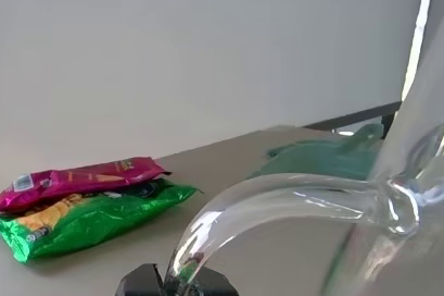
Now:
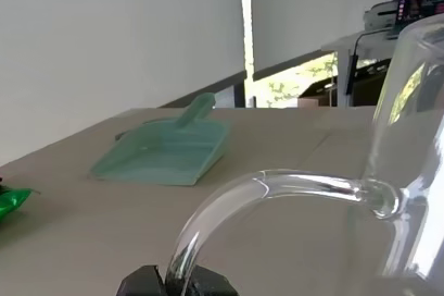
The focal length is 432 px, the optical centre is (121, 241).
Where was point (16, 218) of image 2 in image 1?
[175, 211]
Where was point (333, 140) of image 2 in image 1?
out of view
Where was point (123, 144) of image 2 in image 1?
[279, 160]
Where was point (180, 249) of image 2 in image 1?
moved
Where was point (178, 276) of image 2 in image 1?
on the gripper
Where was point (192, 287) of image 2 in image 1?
on the gripper
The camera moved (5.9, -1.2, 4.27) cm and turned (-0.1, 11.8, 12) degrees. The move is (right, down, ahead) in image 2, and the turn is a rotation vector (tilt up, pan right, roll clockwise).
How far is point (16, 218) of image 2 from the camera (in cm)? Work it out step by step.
Match in image 1: (175, 211)
Lens distortion: small
Without the rotation = (175, 211) rotated by (0.1, -11.8, -12) degrees = (79, 209)
Shift in x = 79 − 16 = 63 px
Pixels from centre = 79 − 121 = -42 px
Depth = (focal length × move right − pixels from centre × move ahead) ÷ shift = (432 × 5.9 − (-42) × 4.27) ÷ 63 = (2548.8 − (-179.34)) ÷ 63 = 2728.14 ÷ 63 = 43.3 cm
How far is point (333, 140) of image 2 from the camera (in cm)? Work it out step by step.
Match in image 1: out of view, so can't triangulate
Depth by eye ≈ 45.2 cm
